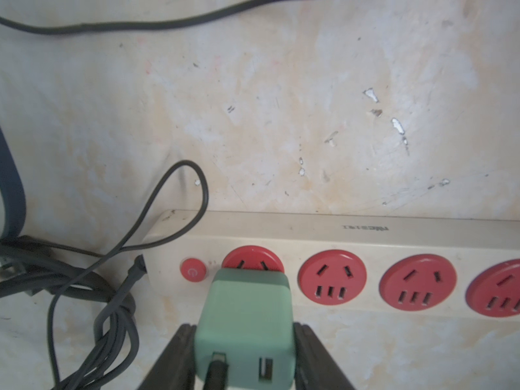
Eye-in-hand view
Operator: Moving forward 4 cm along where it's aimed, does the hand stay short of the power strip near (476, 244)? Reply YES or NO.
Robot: NO
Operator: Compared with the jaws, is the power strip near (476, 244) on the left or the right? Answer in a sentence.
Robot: In the photo, the power strip near (476, 244) is found to the right of the gripper.
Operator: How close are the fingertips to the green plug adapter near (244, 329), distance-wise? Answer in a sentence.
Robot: The gap between the jaw tips and the green plug adapter near (244, 329) is about 0.6 in.
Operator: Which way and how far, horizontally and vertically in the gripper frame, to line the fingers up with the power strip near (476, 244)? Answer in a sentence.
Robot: The alignment correction needed for the power strip near (476, 244) in the tool frame is 4.8 in right and 0.8 in up.
